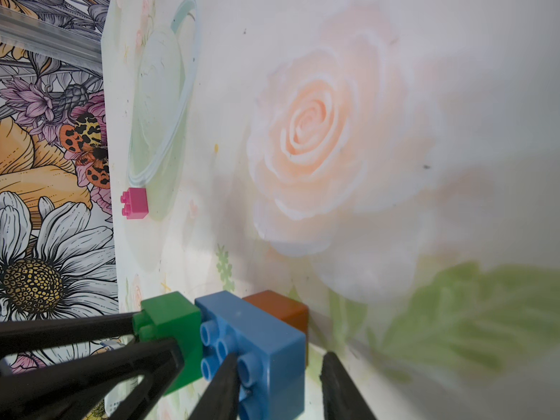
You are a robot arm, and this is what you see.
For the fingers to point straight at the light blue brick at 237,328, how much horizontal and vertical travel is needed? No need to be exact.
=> Go 2 cm to the left and 1 cm up.
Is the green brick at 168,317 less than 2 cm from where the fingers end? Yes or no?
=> no
